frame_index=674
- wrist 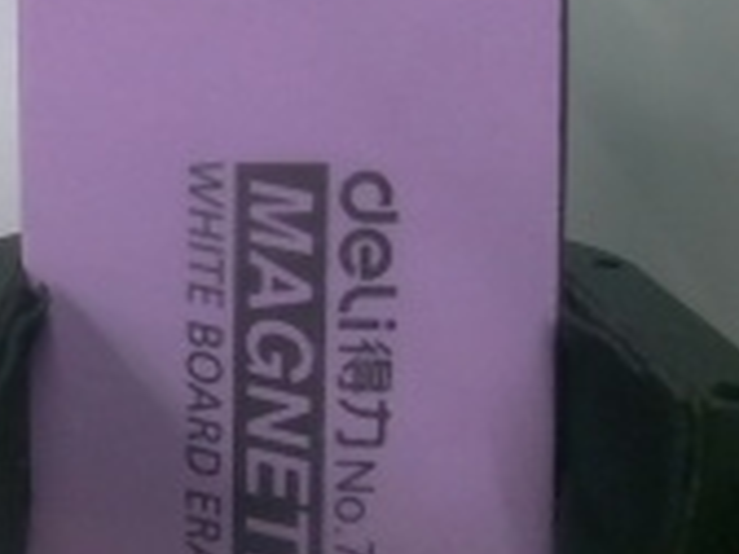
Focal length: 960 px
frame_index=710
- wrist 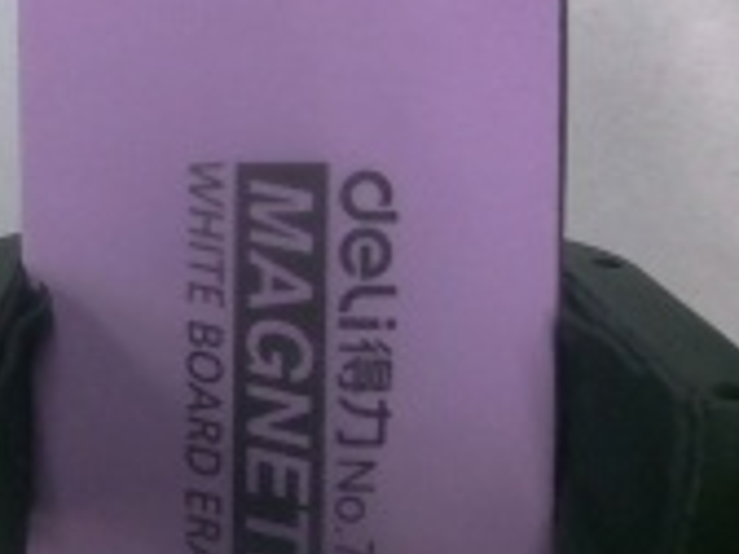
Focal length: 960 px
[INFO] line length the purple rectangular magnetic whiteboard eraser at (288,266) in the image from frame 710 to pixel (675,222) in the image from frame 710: 0.071 metres.
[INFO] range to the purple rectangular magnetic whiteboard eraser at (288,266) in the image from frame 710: 0.087 metres.
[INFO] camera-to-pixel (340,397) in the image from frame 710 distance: 0.087 metres.
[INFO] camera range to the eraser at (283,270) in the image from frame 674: 0.088 metres.
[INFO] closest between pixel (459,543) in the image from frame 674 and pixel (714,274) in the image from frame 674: Pixel (459,543) in the image from frame 674.
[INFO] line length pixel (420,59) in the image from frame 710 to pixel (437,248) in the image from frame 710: 0.017 metres.
